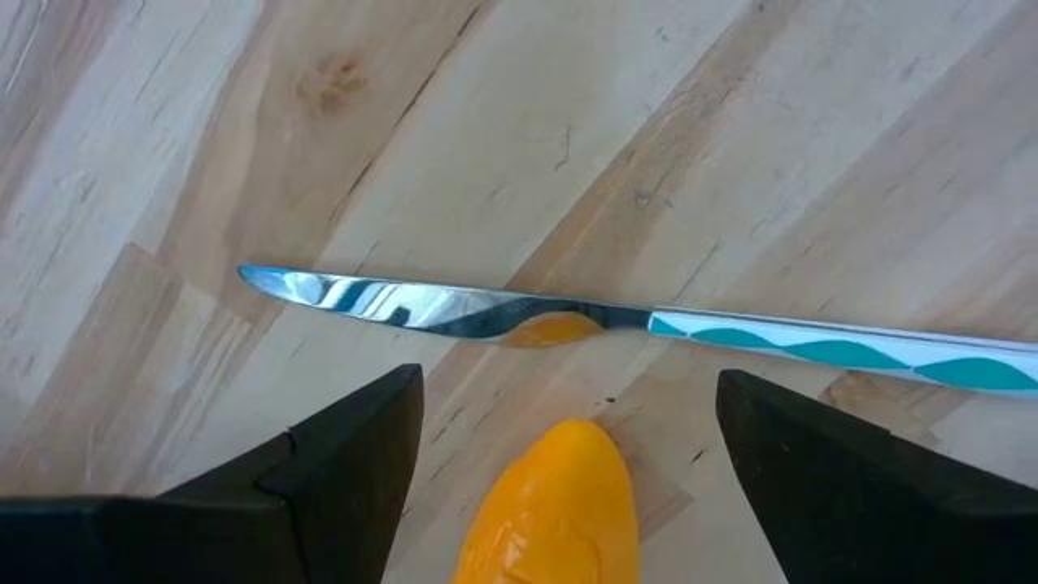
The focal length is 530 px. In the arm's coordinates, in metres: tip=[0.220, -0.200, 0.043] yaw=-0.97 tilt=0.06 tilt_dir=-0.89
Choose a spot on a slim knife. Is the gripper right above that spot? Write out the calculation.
Slim knife: pixel (651, 322)
Spot straight below the gripper: (552, 318)
Offset right in the image ≈ 0.027 m
Offset up in the image ≈ 0.000 m
Image right, in the arm's axes = (cos(yaw), sin(yaw)) = (cos(-0.97), sin(-0.97)) = (0.565, -0.825)
Image up, in the arm's axes = (-sin(yaw), cos(yaw)) = (0.825, 0.565)
Move = offset right × image right + offset up × image up = 0.027 × (0.565, -0.825) + 0.000 × (0.825, 0.565) = (0.015, -0.022) m
Target = tip + move = (0.220, -0.200) + (0.015, -0.022) = (0.235, -0.222) m
Length of the move = √(0.015² + (-0.022)²) = 0.027 m
Lined up (within 0.02 m)? 0.027 ≥ 0.02, so no
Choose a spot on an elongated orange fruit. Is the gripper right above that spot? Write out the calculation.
Elongated orange fruit: pixel (549, 506)
Spot straight below the gripper: (552, 318)
Offset right in the image ≈ -0.004 m
Offset up in the image ≈ -0.035 m
Image right, in the arm's axes = (cos(yaw), sin(yaw)) = (cos(-0.97), sin(-0.97)) = (0.565, -0.825)
Image up, in the arm's axes = (-sin(yaw), cos(yaw)) = (0.825, 0.565)
Move = offset right × image right + offset up × image up = -0.004 × (0.565, -0.825) + (-0.035) × (0.825, 0.565) = (-0.031, -0.016) m
Target = tip + move = (0.220, -0.200) + (-0.031, -0.016) = (0.189, -0.216) m
Length of the move = √((-0.031)² + (-0.016)²) = 0.035 m
Lined up (within 0.02 m)? 0.035 ≥ 0.02, so no
